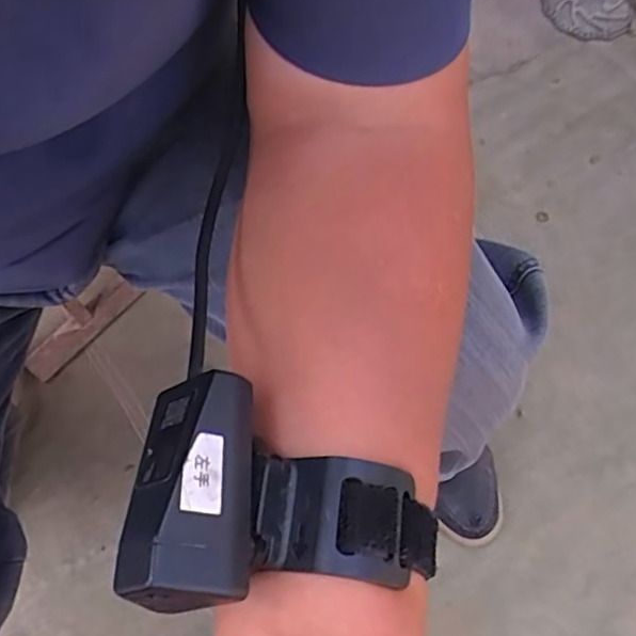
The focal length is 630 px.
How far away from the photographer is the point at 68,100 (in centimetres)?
21.1

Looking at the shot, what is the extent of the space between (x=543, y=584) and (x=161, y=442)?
65.3cm

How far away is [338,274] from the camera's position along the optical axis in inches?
8.87

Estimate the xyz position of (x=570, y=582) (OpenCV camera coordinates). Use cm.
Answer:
(28.2, 29.6, 71.0)

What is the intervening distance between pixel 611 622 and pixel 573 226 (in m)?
0.512

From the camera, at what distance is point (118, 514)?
0.731 metres

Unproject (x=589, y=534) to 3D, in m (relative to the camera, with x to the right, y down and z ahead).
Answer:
(0.311, 0.248, 0.730)

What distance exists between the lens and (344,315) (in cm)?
21.8

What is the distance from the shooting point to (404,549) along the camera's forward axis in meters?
0.195

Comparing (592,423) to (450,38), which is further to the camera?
(592,423)

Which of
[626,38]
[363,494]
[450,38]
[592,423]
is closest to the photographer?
[363,494]

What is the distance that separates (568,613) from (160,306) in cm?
60.6

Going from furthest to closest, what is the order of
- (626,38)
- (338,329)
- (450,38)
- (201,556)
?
(626,38)
(450,38)
(338,329)
(201,556)

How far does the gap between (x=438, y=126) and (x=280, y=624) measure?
0.186 m

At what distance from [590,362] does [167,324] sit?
1.838ft

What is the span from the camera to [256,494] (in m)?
0.192

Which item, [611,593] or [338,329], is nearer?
[338,329]

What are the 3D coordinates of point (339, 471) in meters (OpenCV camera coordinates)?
(0.007, 0.049, 0.201)

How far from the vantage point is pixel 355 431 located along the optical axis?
20.6 centimetres

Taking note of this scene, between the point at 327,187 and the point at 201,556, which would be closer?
the point at 201,556

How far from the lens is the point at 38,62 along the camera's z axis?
202 millimetres

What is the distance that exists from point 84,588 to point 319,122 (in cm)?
65.5

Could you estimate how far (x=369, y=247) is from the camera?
22.8 centimetres
